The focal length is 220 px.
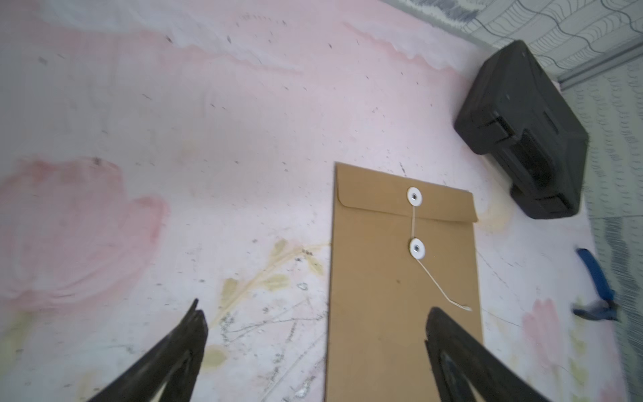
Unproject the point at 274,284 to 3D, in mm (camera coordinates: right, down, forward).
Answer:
(-42, 82, 220)

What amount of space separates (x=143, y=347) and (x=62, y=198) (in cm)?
12.4

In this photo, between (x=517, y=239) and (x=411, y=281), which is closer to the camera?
(x=411, y=281)

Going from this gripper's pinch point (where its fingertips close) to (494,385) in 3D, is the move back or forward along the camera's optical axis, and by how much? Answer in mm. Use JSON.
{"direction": "back", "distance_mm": 34}

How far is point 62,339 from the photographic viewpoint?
0.525 ft

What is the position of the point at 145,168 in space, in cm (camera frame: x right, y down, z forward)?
(-14.9, -2.2, 19.6)

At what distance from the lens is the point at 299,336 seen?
221 millimetres

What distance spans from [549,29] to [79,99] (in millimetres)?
759

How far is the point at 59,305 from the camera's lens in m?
0.162

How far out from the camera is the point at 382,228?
279 mm

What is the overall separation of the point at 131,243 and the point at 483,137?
45.1 cm

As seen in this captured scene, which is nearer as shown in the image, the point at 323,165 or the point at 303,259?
the point at 303,259

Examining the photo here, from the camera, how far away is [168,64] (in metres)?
0.217

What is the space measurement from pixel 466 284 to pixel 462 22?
450mm

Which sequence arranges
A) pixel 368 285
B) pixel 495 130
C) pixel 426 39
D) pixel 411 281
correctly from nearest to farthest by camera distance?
pixel 368 285 < pixel 411 281 < pixel 495 130 < pixel 426 39

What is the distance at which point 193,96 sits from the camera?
0.221 metres

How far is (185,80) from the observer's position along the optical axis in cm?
22.1

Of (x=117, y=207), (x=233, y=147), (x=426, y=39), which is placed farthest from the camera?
(x=426, y=39)

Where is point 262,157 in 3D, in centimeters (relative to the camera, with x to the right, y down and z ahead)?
(-5.7, -3.8, 23.7)

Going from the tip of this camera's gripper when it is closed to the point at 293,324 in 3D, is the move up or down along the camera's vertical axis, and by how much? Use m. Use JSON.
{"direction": "down", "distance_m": 0.068}

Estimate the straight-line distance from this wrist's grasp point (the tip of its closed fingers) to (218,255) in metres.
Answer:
0.143

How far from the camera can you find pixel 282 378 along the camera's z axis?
20.9 centimetres

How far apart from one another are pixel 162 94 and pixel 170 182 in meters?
0.080

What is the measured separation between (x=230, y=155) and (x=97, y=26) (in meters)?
0.152

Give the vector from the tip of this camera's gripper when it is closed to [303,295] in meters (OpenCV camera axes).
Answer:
(-0.014, 0.045, 0.135)

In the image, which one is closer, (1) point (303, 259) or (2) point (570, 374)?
(1) point (303, 259)

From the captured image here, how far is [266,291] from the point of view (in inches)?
8.53
